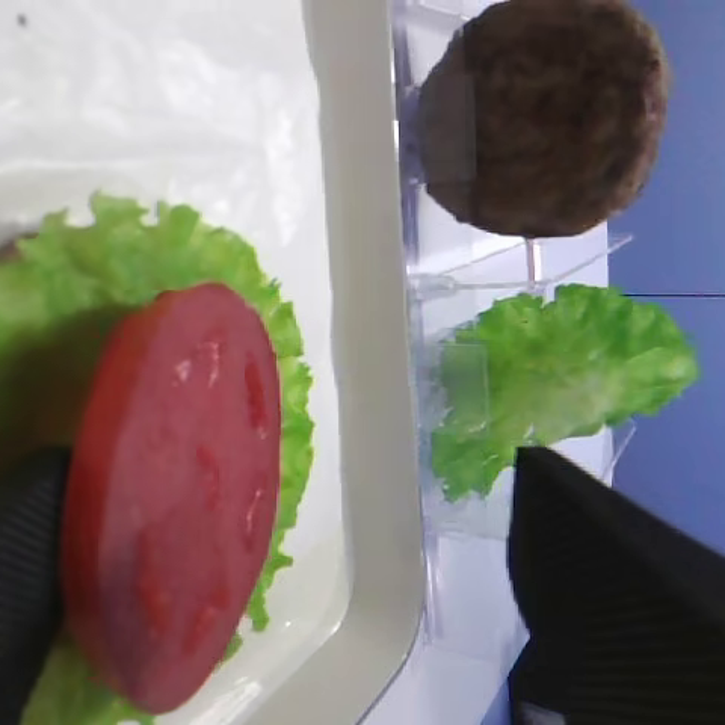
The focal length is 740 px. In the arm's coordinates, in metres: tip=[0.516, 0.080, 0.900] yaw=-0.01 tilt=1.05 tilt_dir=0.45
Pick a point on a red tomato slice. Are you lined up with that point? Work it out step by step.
Red tomato slice: at (172, 499)
Going straight down, the gripper lands at: (200, 486)
Error right in the picture: about -0.009 m
Error up in the picture: about 0.000 m
Picture right, in the arm's axes = (cos(yaw), sin(yaw)) = (cos(-0.01), sin(-0.01)) = (1.000, -0.010)
Picture up, in the arm's axes = (-sin(yaw), cos(yaw)) = (0.010, 1.000)
Move = error right * picture right + error up * picture up = -0.009 * (1.000, -0.010) + 0.000 * (0.010, 1.000) = (-0.009, 0.000) m
New position = tip + move = (0.516, 0.080) + (-0.009, 0.000) = (0.507, 0.080) m
Distance to move = sqrt((-0.009)^2 + 0.000^2) = 0.009 m
Lined up (within 0.02 m)? 0.009 < 0.02, so yes
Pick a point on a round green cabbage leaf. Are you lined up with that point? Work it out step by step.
Round green cabbage leaf: at (6, 302)
Going straight down, the gripper lands at: (200, 486)
Error right in the picture: about -0.022 m
Error up in the picture: about 0.033 m
Picture right, in the arm's axes = (cos(yaw), sin(yaw)) = (cos(-0.01), sin(-0.01)) = (1.000, -0.010)
Picture up, in the arm's axes = (-sin(yaw), cos(yaw)) = (0.010, 1.000)
Move = error right * picture right + error up * picture up = -0.022 * (1.000, -0.010) + 0.033 * (0.010, 1.000) = (-0.022, 0.033) m
New position = tip + move = (0.516, 0.080) + (-0.022, 0.033) = (0.494, 0.113) m
Distance to move = sqrt((-0.022)^2 + 0.033^2) = 0.040 m
Lined up (within 0.02 m)? 0.040 >= 0.02, so no
